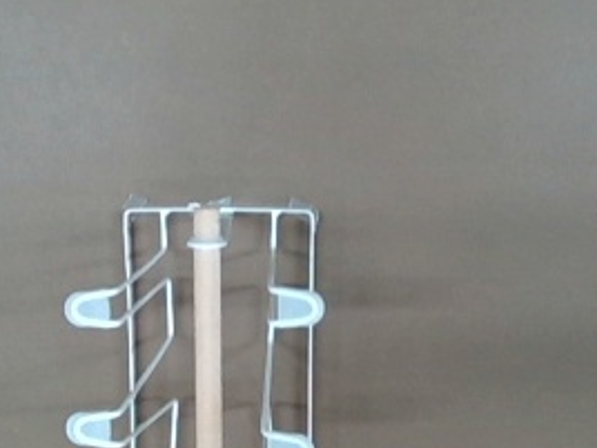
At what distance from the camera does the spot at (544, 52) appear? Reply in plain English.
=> The range from the camera to the spot at (544, 52) is 609 millimetres.
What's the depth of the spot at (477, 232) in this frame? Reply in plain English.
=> The camera's distance to the spot at (477, 232) comes out to 620 millimetres.
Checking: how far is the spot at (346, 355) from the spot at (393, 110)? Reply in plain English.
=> The straight-line distance between the spot at (346, 355) and the spot at (393, 110) is 177 millimetres.
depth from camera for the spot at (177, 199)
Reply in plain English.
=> From where the picture was taken, the spot at (177, 199) is about 608 millimetres away.
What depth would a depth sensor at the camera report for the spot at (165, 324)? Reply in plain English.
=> The camera is separated from the spot at (165, 324) by 614 millimetres.
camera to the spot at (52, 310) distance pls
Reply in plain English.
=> The estimated depth of the spot at (52, 310) from the camera is 611 millimetres.
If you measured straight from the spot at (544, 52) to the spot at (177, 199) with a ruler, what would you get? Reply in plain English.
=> In the real scene, the spot at (544, 52) and the spot at (177, 199) are separated by 274 millimetres, point to point.
